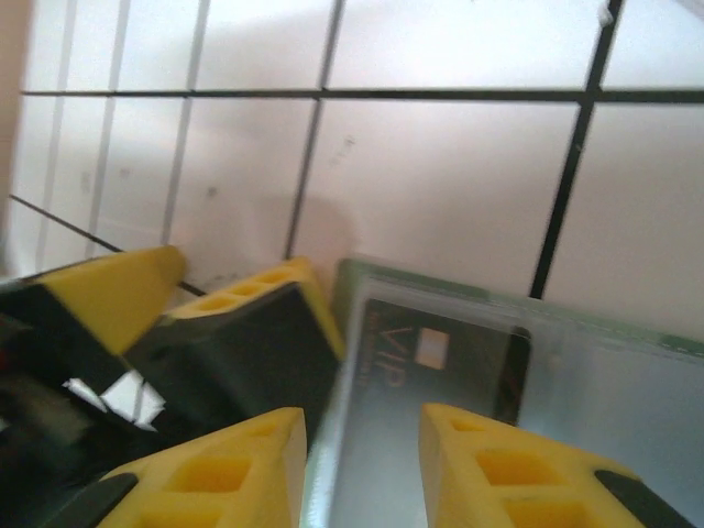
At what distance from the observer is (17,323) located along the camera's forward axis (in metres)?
0.143

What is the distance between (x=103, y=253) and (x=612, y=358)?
30.0cm

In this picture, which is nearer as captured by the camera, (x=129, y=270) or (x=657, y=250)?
(x=657, y=250)

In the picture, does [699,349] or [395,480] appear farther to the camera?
[395,480]

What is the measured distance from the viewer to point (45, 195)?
1.213 ft

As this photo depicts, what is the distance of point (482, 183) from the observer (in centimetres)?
13.1

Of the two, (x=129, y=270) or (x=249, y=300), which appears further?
(x=129, y=270)

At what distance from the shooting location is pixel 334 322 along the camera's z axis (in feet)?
0.529

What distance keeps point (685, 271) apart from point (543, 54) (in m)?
0.069

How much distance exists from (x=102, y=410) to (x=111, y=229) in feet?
0.635

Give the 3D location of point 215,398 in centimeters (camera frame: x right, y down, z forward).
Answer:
(-3.6, 3.4, 11.3)

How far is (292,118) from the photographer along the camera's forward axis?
183 mm

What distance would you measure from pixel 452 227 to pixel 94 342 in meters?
0.167

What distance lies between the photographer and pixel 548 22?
0.121 m

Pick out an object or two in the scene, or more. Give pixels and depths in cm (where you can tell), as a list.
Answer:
- clear card holder (616,385)
- black credit card (440,356): 13.3 cm

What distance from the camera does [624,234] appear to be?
0.108m

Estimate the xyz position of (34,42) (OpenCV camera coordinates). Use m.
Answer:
(-0.294, -0.210, 0.400)

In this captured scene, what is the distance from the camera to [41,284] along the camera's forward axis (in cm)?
17.9
